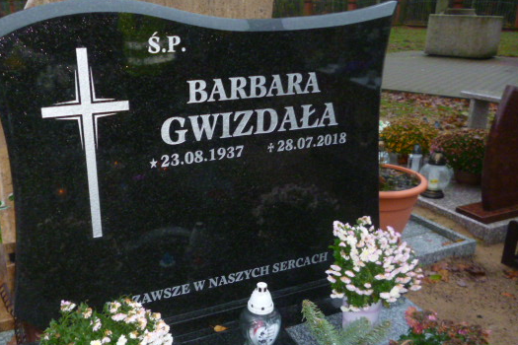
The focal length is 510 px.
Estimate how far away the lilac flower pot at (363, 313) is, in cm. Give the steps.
Edges: (342, 315), (380, 313)
Real size ≈ 10.8 cm
Apparent size = √((380 − 342)² + (315 − 313)²) = 38 px
Depth = focal length × real size ÷ apparent size = 510 × 10.8 ÷ 38 = 144.9 cm
